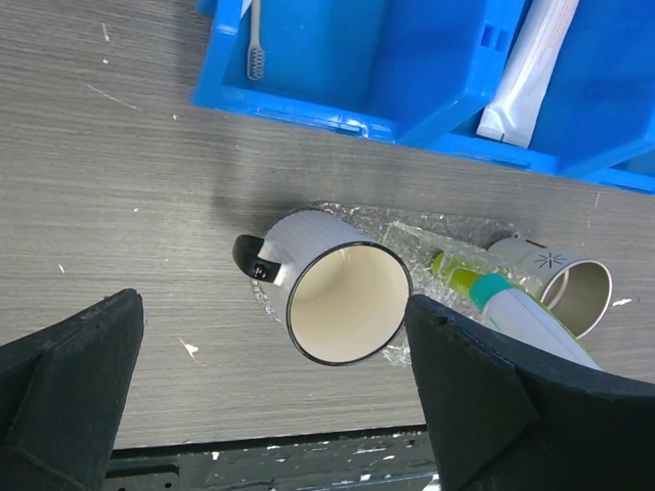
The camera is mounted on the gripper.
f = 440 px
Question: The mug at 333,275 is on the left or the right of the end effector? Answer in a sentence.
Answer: To reach the mug at 333,275, the hand has to go right.

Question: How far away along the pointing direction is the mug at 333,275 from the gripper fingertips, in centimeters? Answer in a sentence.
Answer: The axial distance from the jaws to the mug at 333,275 is 14.5 centimeters.

